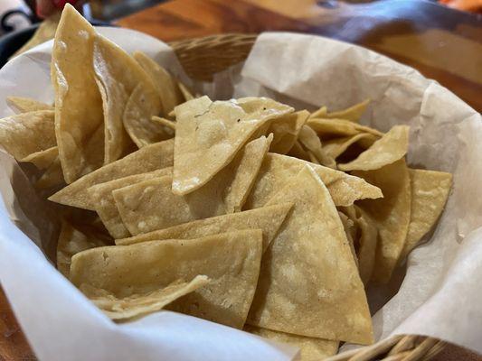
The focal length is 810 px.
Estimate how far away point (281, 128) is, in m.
0.32
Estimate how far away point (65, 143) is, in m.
0.30
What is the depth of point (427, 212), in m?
0.32
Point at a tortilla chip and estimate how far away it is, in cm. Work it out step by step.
Location: (183, 265)
Endpoints: (70, 267), (257, 276)
Size in the image = √((257 − 70)² + (276 − 267)²) = 187 px
Real size ≈ 6.3 cm
Distance from the camera = focal length × real size / size in the image = 810 × 6.3 / 187 = 27.3 cm
